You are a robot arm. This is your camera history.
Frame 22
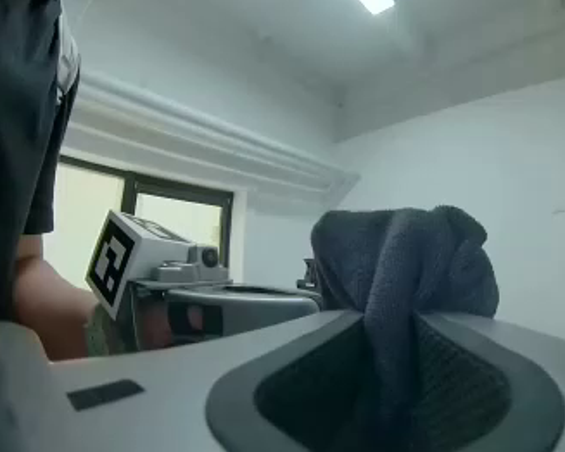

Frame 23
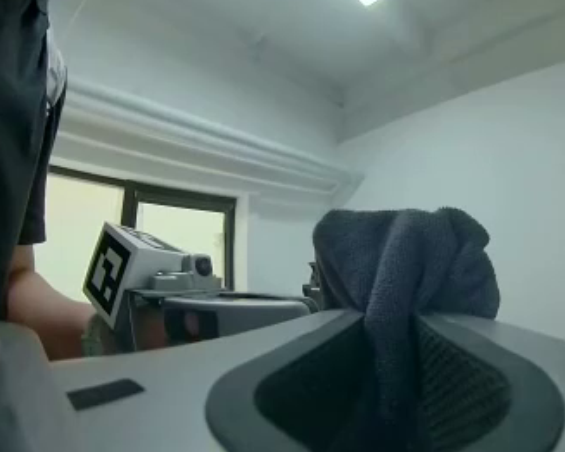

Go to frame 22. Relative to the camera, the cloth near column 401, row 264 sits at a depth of 0.10 meters.
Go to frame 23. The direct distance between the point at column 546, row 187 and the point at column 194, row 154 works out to 2.64 meters.
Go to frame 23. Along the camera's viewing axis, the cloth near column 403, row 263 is 0.10 meters out.
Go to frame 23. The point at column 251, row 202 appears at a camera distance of 2.44 meters.
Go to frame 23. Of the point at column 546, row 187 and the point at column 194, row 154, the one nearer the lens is the point at column 546, row 187.
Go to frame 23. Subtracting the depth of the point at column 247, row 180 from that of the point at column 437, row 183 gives -0.56 meters.
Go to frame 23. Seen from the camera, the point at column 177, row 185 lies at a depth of 2.26 meters.
